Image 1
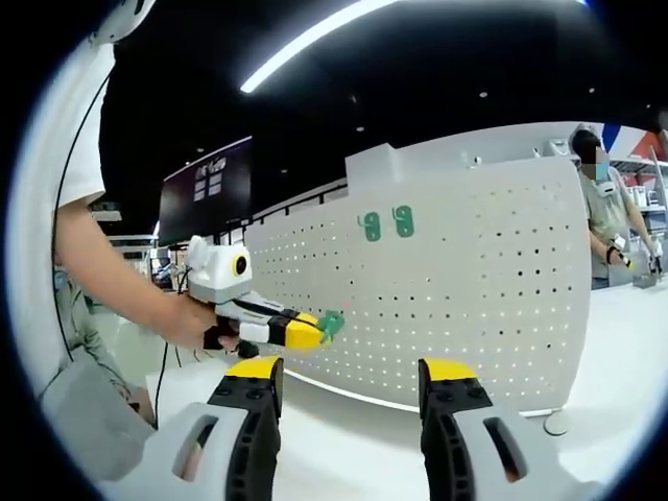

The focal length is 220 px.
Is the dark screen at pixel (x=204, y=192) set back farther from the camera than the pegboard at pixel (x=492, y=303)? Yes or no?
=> yes
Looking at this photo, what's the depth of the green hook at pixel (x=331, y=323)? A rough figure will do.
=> about 23 centimeters
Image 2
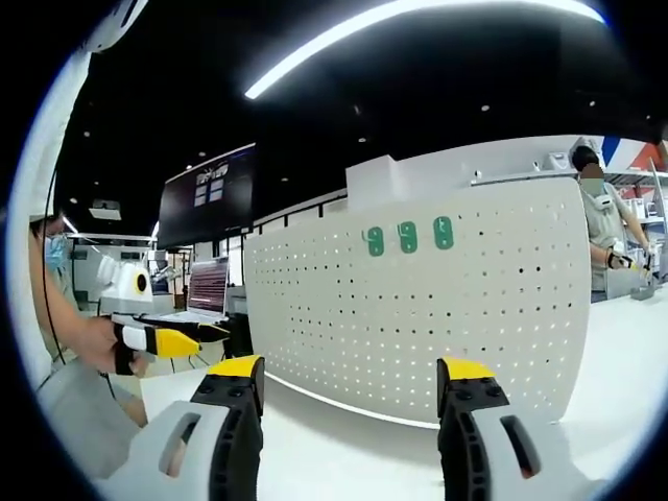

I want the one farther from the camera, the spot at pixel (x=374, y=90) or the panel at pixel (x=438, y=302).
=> the spot at pixel (x=374, y=90)
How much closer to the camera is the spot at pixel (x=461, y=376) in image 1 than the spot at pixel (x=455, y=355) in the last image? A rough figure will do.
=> 18 centimeters
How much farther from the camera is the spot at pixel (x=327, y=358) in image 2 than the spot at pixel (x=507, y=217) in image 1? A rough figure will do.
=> 17 centimeters
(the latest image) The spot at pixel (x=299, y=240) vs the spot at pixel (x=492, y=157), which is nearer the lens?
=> the spot at pixel (x=299, y=240)
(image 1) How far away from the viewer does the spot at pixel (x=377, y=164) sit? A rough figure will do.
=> about 283 centimeters
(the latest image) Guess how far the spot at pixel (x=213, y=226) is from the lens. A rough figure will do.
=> about 71 centimeters
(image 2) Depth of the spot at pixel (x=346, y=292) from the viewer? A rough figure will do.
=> about 36 centimeters
